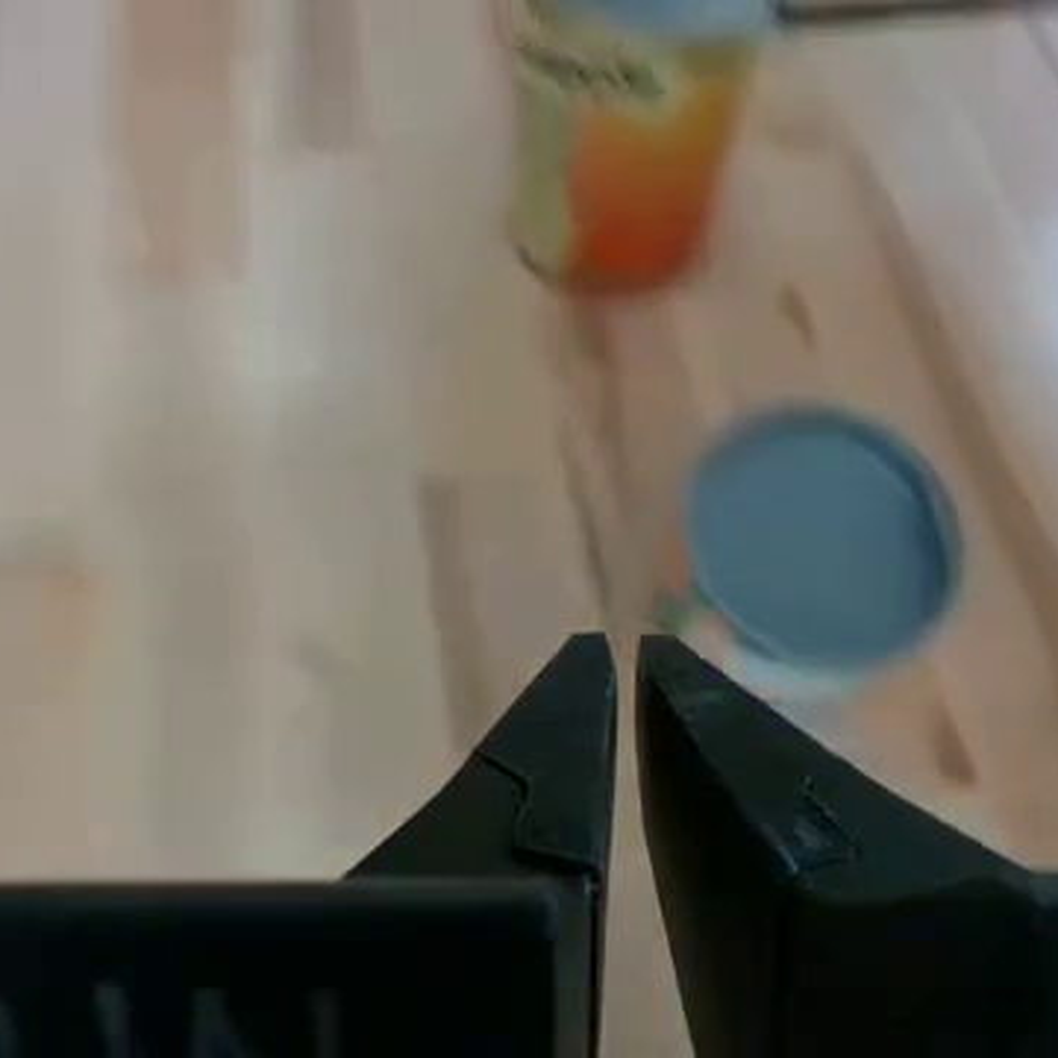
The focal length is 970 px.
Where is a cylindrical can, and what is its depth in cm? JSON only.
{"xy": [633, 69], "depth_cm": 22.7}
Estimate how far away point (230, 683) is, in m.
0.243
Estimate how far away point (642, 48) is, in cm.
22.2
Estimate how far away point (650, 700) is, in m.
0.093
